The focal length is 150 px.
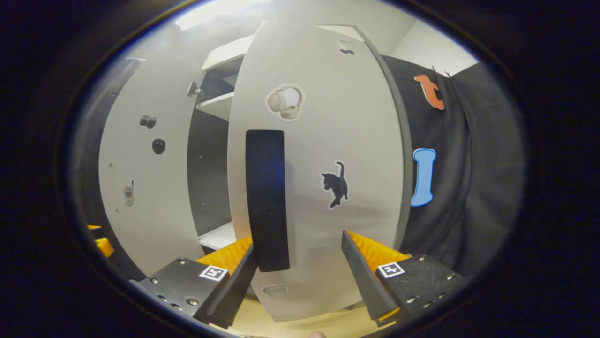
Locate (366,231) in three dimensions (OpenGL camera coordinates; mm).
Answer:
(84, -85, -166)

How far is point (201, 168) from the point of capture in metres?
0.369

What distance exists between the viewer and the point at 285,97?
0.484ft

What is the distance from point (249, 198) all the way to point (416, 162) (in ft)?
2.126

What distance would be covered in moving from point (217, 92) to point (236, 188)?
47.4cm

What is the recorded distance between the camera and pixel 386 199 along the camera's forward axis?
0.172 m

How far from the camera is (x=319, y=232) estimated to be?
0.511ft

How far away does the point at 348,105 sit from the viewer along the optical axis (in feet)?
0.529

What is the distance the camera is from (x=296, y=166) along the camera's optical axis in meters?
0.151

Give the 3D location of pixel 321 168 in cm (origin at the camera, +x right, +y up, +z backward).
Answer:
(2.2, 0.5, -15.6)

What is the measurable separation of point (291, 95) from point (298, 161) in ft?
0.284

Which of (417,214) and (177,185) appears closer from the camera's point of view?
(177,185)

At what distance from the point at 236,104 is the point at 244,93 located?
0.019 m

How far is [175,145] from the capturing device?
26.4 centimetres

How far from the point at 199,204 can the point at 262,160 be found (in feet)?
1.215

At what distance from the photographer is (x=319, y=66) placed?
0.154m

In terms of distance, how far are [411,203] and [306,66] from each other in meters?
0.642

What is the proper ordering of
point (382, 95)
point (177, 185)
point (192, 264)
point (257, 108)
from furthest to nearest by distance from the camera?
point (177, 185), point (382, 95), point (257, 108), point (192, 264)

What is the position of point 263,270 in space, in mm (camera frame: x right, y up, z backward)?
(-36, -109, -114)

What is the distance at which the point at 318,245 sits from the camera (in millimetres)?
155

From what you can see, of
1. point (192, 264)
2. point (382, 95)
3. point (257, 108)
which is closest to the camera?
point (192, 264)

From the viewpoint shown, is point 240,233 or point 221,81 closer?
point 240,233
